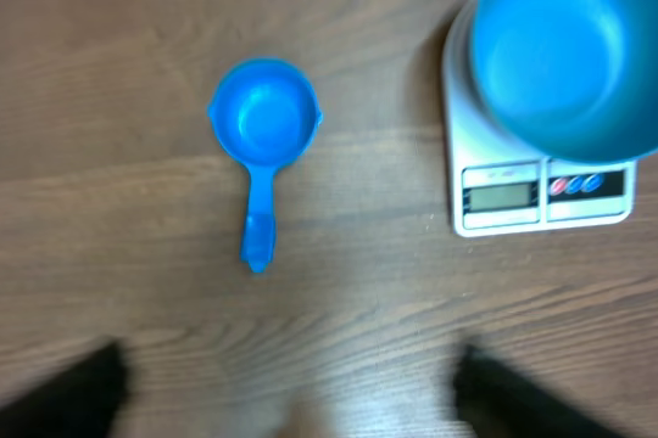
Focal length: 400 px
Is the direct distance between the small blue scoop near (263, 110) and the gripper's fingertips over 60 centimetres? Answer yes or no. no
Horizontally speaking, would a leftward step take the gripper toward the scale near (523, 192)? Answer yes or no. no
Starting from the scale near (523, 192), which way in the image do you go to reach the small blue scoop near (263, 110): up or down? up
